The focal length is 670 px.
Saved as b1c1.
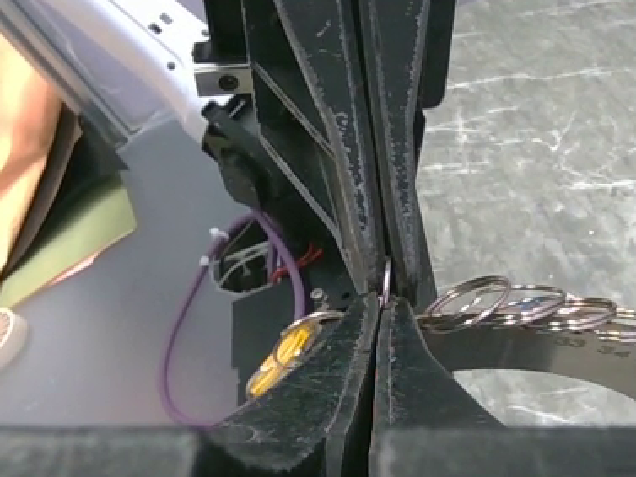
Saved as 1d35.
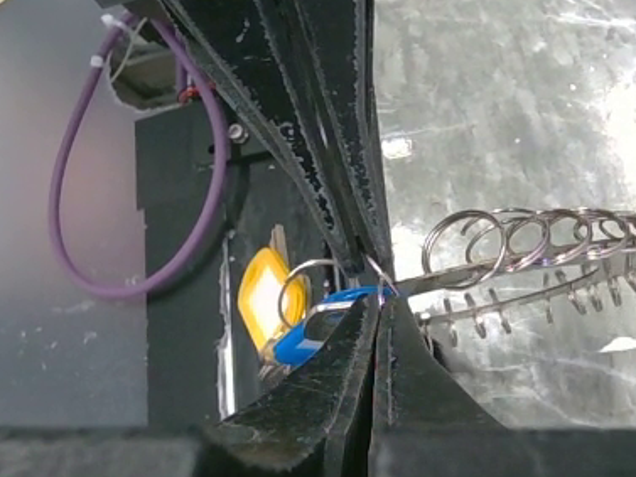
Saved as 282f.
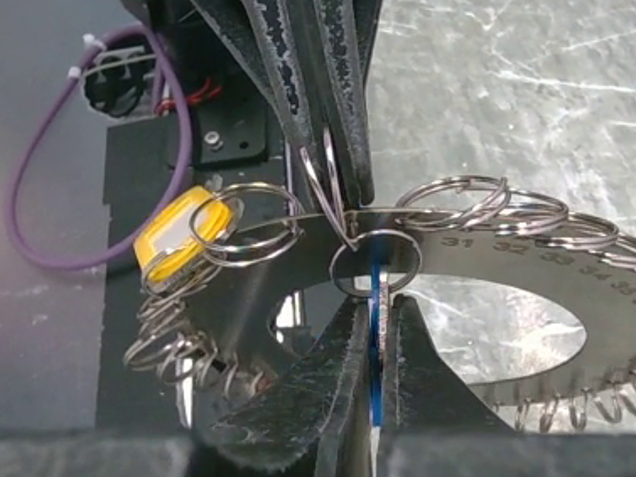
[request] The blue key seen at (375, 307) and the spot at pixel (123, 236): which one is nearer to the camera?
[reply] the blue key seen at (375, 307)
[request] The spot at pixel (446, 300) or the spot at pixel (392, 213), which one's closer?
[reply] the spot at pixel (392, 213)
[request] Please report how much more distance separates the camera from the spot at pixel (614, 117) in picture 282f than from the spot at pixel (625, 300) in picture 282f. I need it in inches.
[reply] ~11.7 inches
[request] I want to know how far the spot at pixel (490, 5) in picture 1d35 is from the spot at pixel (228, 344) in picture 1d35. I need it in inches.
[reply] ~10.2 inches
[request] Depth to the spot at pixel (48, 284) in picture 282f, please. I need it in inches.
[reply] ~17.6 inches
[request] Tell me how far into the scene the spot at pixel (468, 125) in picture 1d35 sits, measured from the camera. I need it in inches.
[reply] ~15.1 inches
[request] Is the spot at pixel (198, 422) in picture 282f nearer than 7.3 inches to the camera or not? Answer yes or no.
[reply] no
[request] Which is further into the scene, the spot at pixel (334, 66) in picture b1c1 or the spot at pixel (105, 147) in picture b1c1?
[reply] the spot at pixel (105, 147) in picture b1c1
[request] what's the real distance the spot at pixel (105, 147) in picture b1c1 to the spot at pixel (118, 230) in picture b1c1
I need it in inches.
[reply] ~5.1 inches
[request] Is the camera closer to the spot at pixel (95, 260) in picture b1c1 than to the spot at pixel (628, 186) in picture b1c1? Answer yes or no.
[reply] no
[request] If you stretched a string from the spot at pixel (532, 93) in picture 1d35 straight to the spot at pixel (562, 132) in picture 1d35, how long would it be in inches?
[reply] ~1.2 inches
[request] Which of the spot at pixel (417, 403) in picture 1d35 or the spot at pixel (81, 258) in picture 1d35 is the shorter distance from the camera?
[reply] the spot at pixel (417, 403) in picture 1d35
